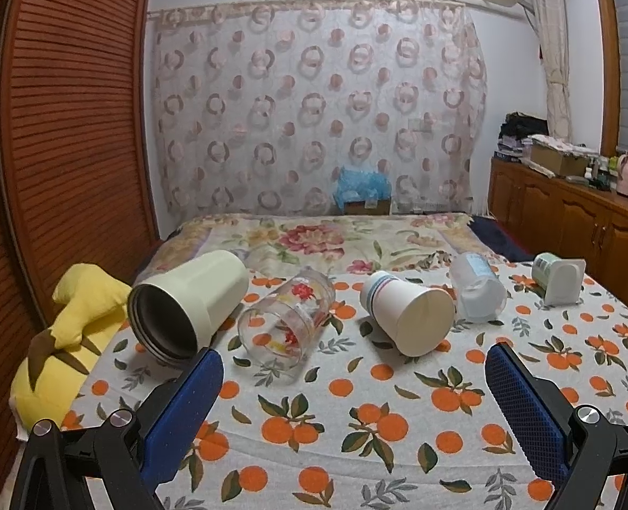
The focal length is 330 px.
- Taking depth into account, what's the distance between the small white square-based cup at x=560, y=278 and the cream tumbler at x=187, y=307? Give it in m. No need to be exact. Tell me briefly.
- 0.4 meters
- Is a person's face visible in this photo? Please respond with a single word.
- No
- From the camera, how far is the small white square-based cup at x=560, y=278? Give it in m. No need to be exact. Answer in a sentence.
- It's roughly 0.3 meters from the lens.
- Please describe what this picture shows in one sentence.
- The picture shows a row of cups and similar containers on a cloth printed with oranges and leaves, with gripper fingers in the foreground and a patterned curtain in the background.
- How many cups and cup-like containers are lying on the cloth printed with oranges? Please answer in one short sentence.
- There are five cups and cup-like containers on the cloth.
